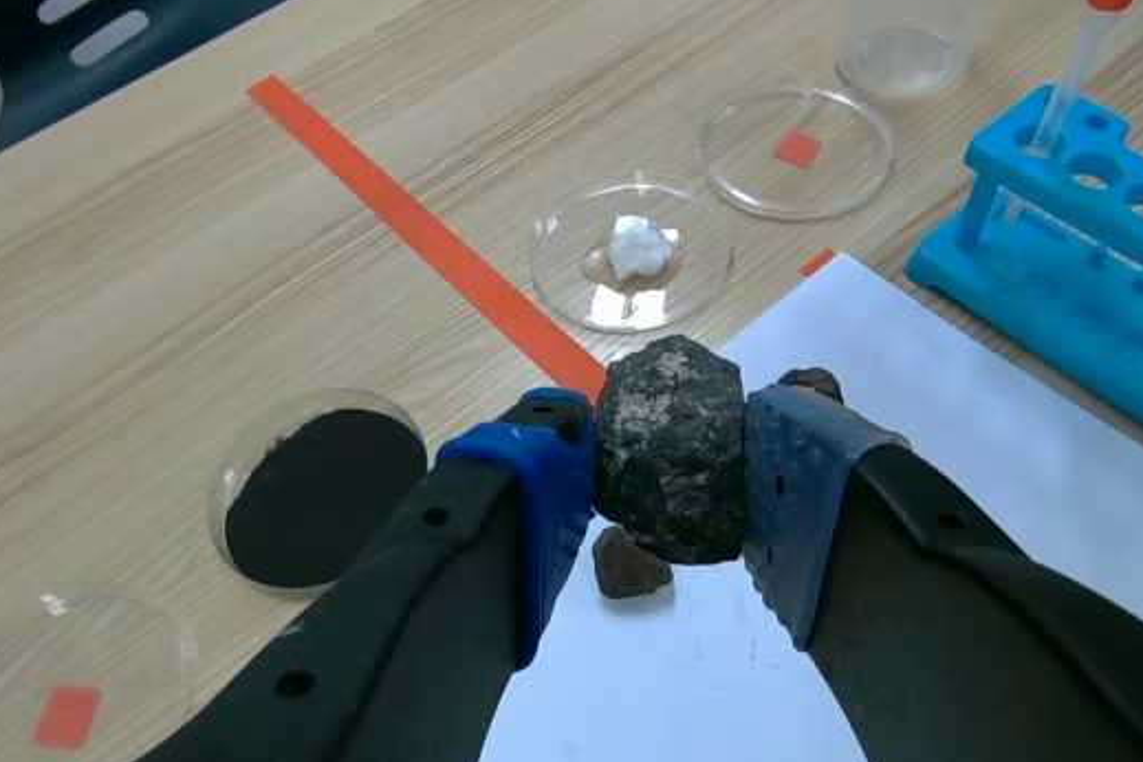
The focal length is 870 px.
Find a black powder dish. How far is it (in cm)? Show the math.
Pixel: (333, 472)
Endpoints: (240, 572), (385, 401)
Apparent span = sqrt((385 - 240)^2 + (572 - 401)^2) = 224 px
Actual span: about 8.9 cm
Distance = focal length * actual span / apparent span = 870 * 8.9 / 224 = 34.6 cm
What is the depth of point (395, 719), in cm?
8.0
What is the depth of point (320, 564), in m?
0.325
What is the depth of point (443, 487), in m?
0.107
